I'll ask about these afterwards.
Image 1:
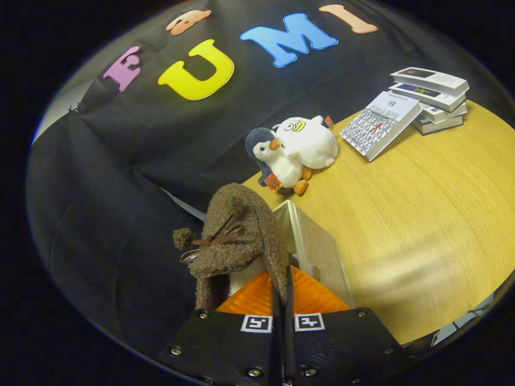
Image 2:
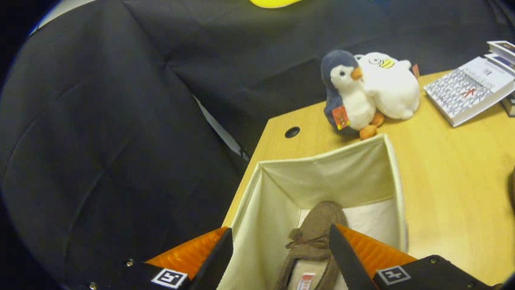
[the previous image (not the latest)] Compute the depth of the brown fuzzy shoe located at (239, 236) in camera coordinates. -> About 14.4 cm.
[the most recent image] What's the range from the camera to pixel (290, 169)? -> About 27.5 cm.
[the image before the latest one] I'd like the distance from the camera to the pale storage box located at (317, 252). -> About 21.3 cm.
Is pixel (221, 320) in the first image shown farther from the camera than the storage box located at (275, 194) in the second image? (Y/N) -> N.
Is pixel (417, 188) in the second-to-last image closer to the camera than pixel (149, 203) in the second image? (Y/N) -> Y.
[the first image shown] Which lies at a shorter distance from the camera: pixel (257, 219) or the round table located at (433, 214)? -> Pixel (257, 219).
